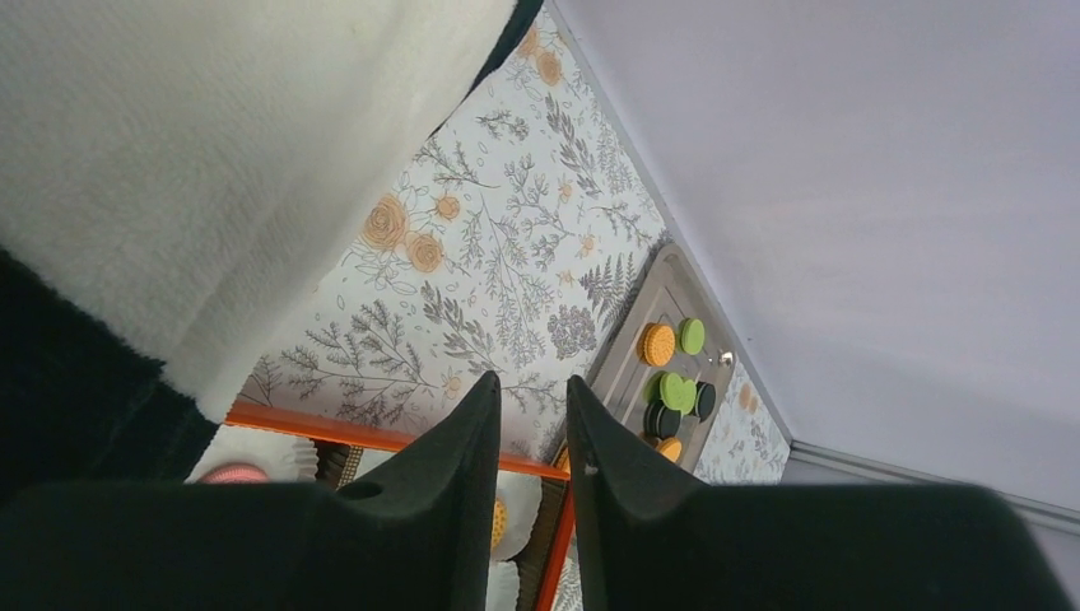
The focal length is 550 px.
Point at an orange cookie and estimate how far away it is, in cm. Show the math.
Pixel: (657, 337)
Endpoints: (658, 325), (658, 365)
Apparent size = 365 - 325 = 40 px
Physical size: about 4.6 cm
Depth = focal length * physical size / apparent size = 550 * 4.6 / 40 = 63.2 cm
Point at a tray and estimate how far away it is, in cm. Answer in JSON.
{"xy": [673, 299], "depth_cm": 65.0}
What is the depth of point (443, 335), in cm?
41.6
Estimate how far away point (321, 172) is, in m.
0.109
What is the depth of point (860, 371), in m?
0.734
